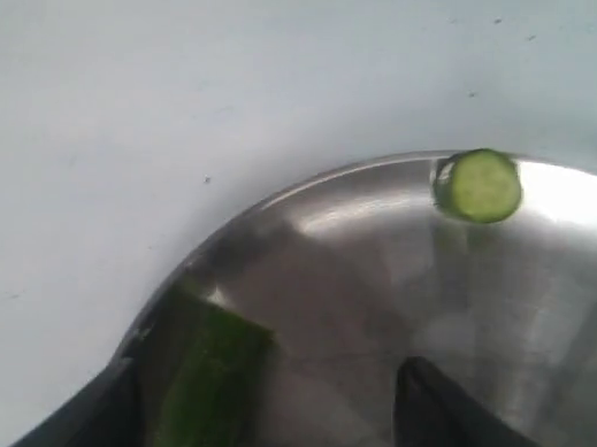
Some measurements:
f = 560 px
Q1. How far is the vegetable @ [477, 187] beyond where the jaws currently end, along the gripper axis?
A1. 10.0 cm

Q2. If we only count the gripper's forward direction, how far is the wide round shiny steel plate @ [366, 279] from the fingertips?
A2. 10.1 cm

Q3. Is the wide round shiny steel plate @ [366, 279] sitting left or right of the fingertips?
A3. right

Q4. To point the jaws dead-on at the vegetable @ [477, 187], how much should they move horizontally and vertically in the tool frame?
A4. 7.5 cm to the right, 2.8 cm up

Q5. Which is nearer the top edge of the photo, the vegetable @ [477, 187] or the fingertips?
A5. the vegetable @ [477, 187]

